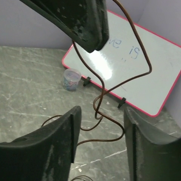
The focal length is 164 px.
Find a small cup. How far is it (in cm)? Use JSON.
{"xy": [71, 79], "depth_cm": 55.0}
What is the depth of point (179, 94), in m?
0.666
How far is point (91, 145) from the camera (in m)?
0.464
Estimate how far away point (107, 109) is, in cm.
58.5
